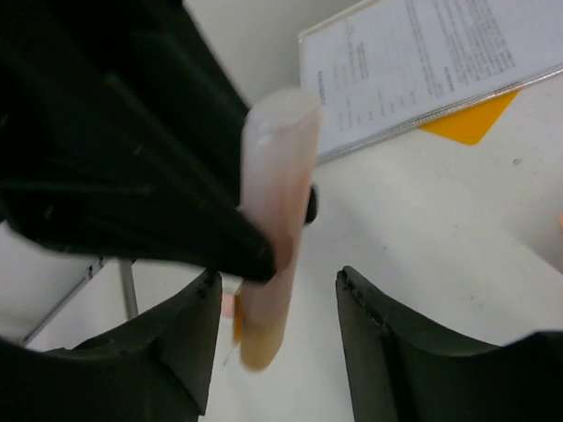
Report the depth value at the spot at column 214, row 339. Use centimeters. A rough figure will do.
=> ~12cm.
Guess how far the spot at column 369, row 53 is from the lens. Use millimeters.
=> ~457mm.
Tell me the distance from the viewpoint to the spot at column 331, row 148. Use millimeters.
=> ~427mm.
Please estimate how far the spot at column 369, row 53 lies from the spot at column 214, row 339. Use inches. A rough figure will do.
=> ~17in.
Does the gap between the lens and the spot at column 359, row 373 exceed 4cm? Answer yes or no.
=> Yes.
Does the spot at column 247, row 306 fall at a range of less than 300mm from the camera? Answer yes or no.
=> Yes.
